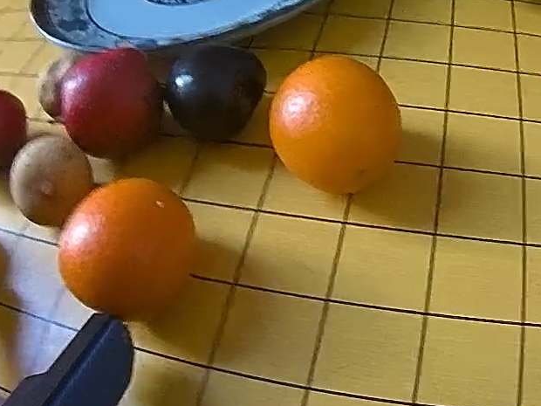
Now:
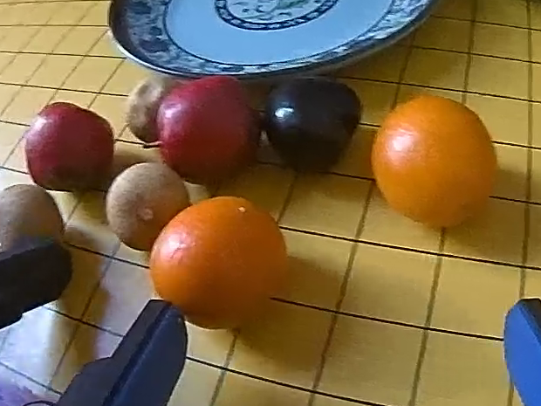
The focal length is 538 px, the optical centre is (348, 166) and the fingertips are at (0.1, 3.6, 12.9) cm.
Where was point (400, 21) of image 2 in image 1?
out of view
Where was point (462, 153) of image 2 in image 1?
[358, 114]
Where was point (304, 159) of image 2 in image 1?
[205, 128]
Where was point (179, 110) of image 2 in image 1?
[80, 82]
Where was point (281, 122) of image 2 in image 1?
[181, 91]
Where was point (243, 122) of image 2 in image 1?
[144, 93]
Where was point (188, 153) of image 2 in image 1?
[88, 125]
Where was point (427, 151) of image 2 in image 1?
[321, 113]
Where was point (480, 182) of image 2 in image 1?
[379, 144]
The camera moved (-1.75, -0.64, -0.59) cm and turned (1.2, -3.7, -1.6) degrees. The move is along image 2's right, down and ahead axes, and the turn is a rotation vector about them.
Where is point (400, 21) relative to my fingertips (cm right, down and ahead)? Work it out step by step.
Same point in image 1: out of view, so can't triangulate
Estimated depth ≈ 20.0 cm
Right of the camera ≈ 2.0 cm
Down from the camera ≈ -5.6 cm
From the fingertips = (right, down, depth) − fingertips = (2.0, -5.6, 20.0) − (0.1, 3.6, 12.9) = (1.9, -9.2, 7.1) cm
Is that point where the fingertips would close? no
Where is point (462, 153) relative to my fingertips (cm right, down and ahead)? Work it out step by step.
Same point in image 1: (358, 114)
Lens distortion: small
Corrected for the turn = (358, 114) rotated by (-1.2, 3.7, 1.6) degrees = (394, 126)
Shift in x = 394 − 462 = -68 px
Pixels from centre = 394 − 348 = 46 px
Depth = (focal length × move right − pixels from centre × move ahead) / shift = (538 × (-1.75) − 46 × (-0.59)) / (-68) = (-941.5 − (-27.14)) / (-68) = -914.36 / (-68) = 13.4 cm
Right of the camera = (x − centre x) × depth / focal length = (462 − 348) × 13.4 / 538 = 2.8 cm
Down from the camera = (y − centre y) × depth / focal length = (153 − 166) × 13.4 / 538 = -0.3 cm
From the fingertips = (right, down, depth) − fingertips = (2.8, -0.3, 13.4) − (0.1, 3.6, 12.9) = (2.7, -3.9, 0.5) cm
Is that point where the fingertips would close? no
